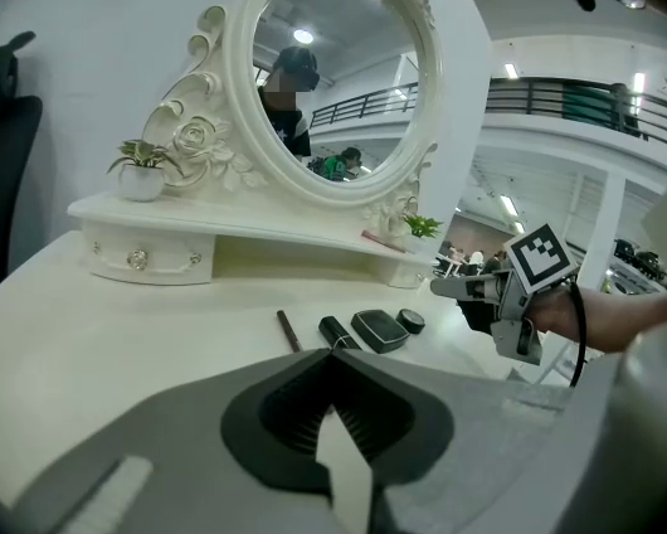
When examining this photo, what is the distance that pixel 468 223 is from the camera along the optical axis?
14.129 ft

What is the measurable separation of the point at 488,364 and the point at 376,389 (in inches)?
13.41

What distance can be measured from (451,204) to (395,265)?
19.24 inches

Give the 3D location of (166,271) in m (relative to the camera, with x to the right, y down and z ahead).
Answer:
(-0.201, 0.008, 0.184)

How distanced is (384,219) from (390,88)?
5.08 metres

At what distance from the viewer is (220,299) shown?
0.715ft

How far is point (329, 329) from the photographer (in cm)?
21.8

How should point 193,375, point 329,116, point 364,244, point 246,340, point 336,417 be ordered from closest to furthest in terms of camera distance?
point 193,375 → point 336,417 → point 246,340 → point 364,244 → point 329,116

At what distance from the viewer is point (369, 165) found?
404.3 centimetres

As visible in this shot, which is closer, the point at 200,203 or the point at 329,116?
the point at 200,203

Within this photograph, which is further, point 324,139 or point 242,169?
point 324,139

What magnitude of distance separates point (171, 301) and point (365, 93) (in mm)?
5670

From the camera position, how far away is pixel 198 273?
0.702ft

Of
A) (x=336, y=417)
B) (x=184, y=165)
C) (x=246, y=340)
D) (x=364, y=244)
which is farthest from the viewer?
(x=364, y=244)

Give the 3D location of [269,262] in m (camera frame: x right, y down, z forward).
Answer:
(-0.124, -0.008, 0.360)

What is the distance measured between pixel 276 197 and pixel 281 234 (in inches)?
4.93

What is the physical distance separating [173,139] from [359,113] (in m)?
5.26

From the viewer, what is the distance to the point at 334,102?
420.2cm

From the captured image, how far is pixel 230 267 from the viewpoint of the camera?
29.2cm

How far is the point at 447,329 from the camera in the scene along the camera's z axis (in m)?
0.35

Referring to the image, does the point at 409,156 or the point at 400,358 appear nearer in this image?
the point at 400,358

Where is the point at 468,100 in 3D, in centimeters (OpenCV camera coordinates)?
(53.5, -63.5, 49.1)

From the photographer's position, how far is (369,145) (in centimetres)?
380.6
